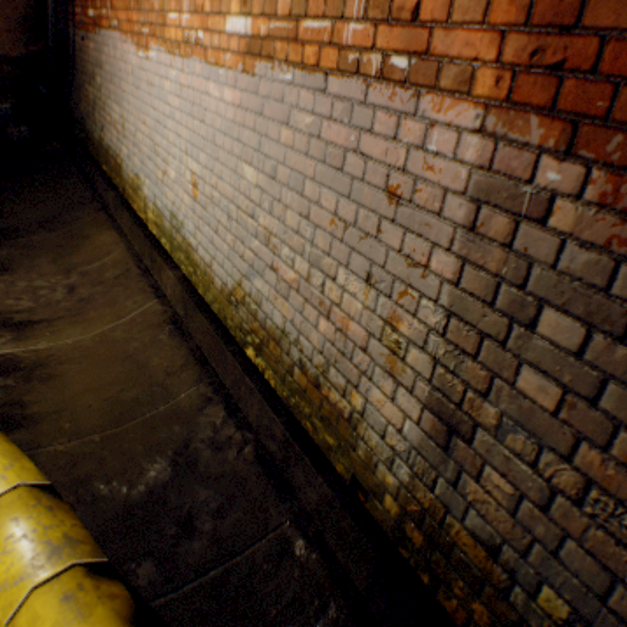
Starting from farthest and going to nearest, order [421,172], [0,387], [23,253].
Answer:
[23,253], [0,387], [421,172]

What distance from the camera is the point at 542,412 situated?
5.27ft

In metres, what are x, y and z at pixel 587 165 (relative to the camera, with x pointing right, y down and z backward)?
(0.66, -0.36, -1.43)

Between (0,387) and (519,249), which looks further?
(0,387)

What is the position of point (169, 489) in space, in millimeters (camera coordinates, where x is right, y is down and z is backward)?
(-782, 952, -2931)

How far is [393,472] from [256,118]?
6.50ft

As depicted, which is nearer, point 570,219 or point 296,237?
point 570,219

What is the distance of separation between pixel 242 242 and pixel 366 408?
4.84ft

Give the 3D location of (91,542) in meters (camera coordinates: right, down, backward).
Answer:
(-0.85, 0.87, -2.05)

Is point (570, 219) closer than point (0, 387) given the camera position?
Yes

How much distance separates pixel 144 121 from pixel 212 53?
6.38ft

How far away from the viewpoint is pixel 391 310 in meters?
2.17

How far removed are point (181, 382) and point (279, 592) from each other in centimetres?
164

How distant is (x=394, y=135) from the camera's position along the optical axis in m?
2.06

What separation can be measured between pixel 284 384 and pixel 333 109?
4.66 ft

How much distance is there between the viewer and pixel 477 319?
1790 mm

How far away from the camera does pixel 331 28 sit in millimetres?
2336

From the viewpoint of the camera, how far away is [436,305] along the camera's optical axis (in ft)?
6.38

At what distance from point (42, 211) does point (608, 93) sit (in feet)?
23.1

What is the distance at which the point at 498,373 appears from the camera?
173cm

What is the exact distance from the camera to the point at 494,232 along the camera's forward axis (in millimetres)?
1700

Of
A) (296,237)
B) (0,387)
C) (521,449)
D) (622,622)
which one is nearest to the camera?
(622,622)

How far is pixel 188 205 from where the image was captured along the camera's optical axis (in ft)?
14.0
